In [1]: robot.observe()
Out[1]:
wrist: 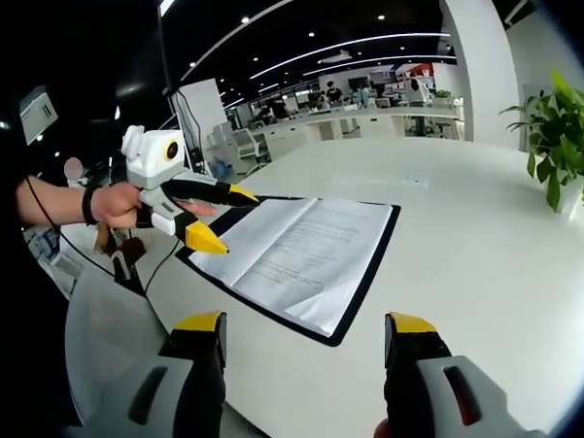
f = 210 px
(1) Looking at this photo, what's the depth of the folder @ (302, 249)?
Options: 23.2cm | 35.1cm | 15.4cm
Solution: 35.1cm
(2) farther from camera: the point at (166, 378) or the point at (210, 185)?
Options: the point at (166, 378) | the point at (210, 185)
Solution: the point at (210, 185)
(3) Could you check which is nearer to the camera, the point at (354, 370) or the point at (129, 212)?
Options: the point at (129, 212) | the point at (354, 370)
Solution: the point at (354, 370)
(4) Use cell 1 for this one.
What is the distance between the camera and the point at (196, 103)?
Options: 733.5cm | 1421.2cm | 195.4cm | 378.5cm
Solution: 378.5cm
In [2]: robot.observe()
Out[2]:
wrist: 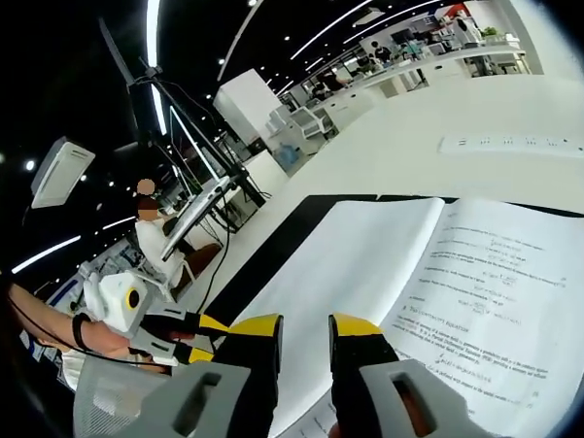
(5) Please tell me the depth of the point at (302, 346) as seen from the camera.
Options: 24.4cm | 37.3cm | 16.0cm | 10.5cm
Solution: 16.0cm
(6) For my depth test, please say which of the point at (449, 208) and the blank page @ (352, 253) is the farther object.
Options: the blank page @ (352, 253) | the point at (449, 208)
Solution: the blank page @ (352, 253)
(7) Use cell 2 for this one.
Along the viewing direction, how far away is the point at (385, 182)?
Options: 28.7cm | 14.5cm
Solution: 28.7cm
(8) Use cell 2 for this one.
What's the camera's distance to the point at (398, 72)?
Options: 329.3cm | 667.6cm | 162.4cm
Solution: 162.4cm
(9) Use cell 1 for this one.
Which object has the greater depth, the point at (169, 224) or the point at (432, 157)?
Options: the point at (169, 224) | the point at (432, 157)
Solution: the point at (432, 157)
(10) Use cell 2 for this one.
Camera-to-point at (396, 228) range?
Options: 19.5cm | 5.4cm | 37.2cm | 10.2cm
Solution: 19.5cm
